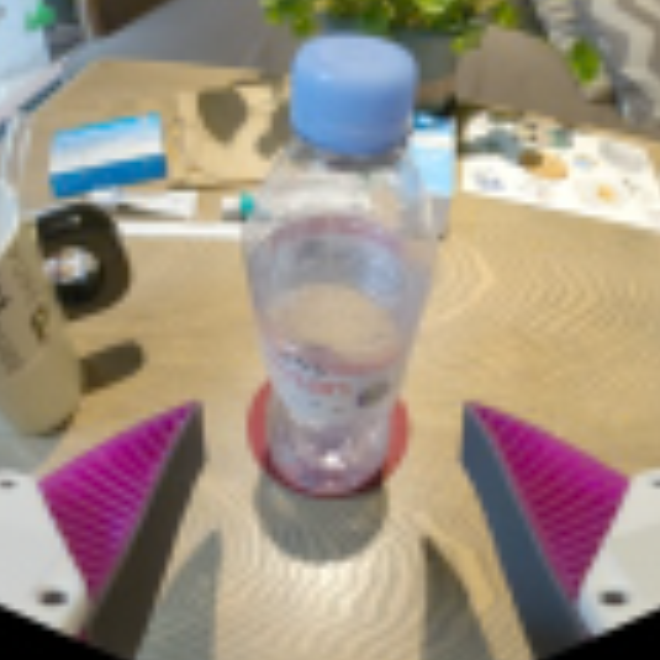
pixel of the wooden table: (x=632, y=354)
